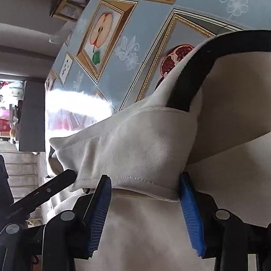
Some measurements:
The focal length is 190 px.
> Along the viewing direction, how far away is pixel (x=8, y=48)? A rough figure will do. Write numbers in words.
one hundred thirty-one centimetres
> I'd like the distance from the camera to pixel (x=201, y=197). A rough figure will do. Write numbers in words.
nine centimetres
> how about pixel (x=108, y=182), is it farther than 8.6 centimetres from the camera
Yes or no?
yes
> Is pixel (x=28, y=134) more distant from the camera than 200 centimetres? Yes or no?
no
